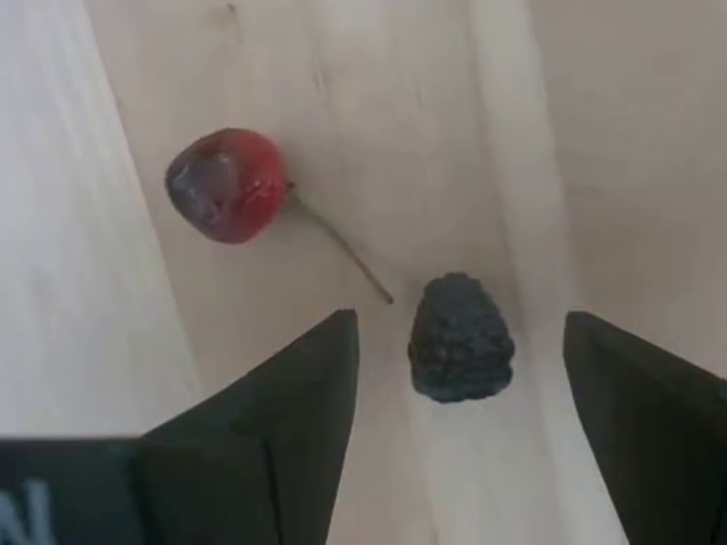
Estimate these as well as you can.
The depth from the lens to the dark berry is 109 mm.
